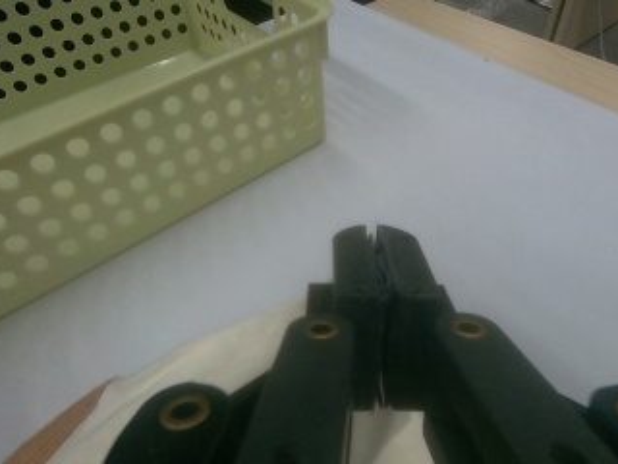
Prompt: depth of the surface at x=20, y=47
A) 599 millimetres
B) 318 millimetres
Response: B

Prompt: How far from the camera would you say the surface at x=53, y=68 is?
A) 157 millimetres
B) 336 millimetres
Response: B

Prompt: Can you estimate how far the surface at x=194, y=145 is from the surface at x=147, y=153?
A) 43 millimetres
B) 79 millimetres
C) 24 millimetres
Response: C

